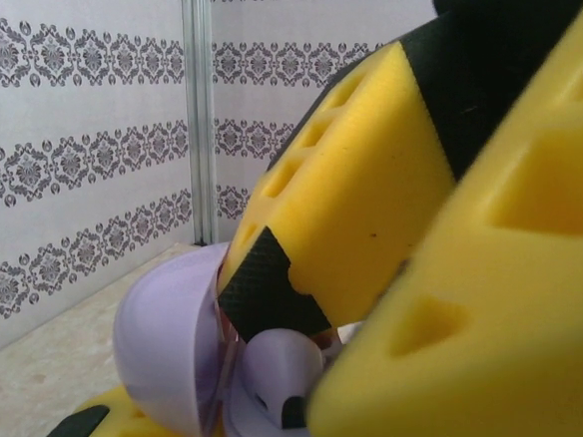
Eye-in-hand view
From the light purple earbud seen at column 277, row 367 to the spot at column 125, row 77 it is 624 mm.
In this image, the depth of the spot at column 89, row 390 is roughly 413 mm.
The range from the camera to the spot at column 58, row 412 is 384 mm.
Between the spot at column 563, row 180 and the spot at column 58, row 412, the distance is 477 mm.
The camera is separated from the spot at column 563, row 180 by 34 mm.
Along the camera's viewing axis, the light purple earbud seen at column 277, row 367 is 68 mm out.
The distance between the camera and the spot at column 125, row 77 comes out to 588 mm.
